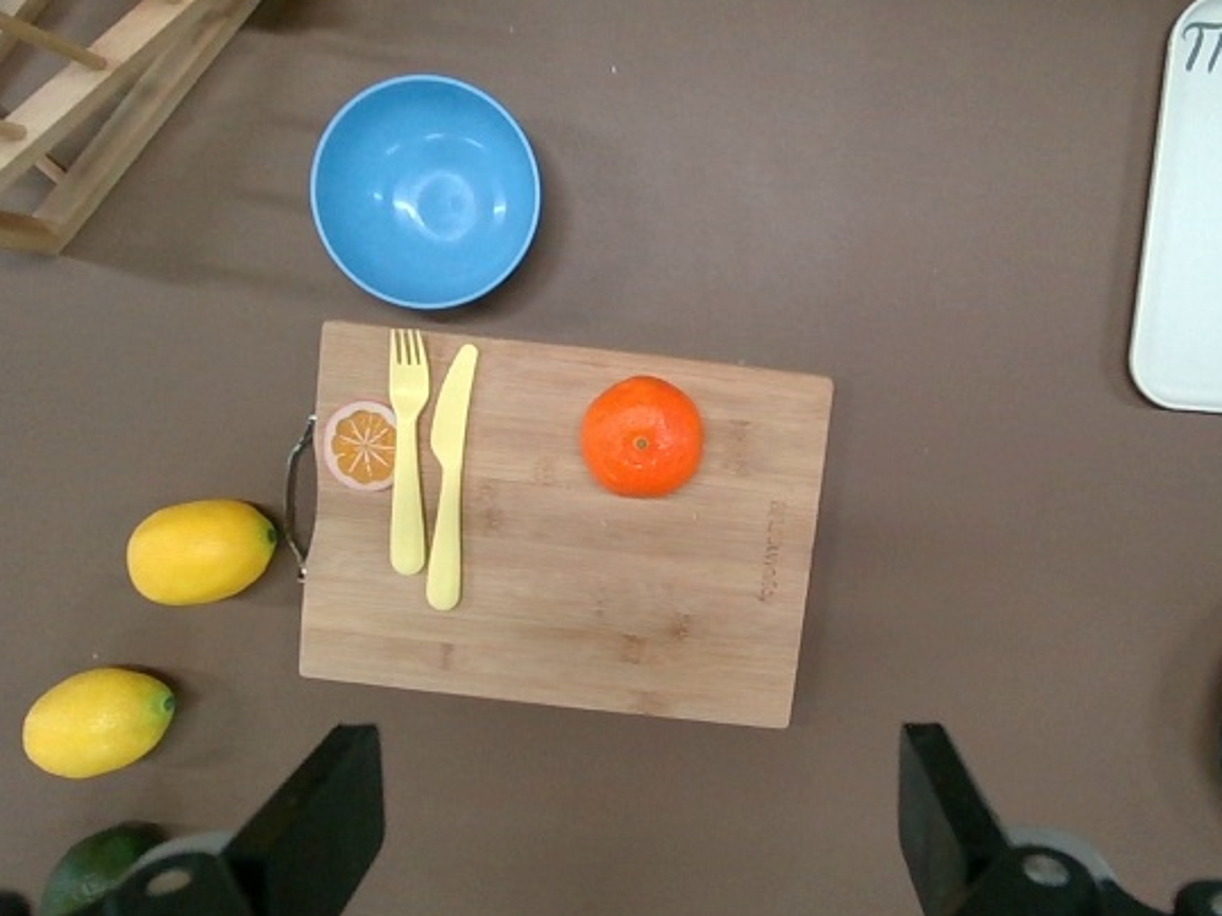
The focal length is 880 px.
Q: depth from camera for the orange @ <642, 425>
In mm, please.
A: The camera is 512 mm from the orange @ <642, 425>.
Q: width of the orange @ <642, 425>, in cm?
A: 7.2 cm, roughly.
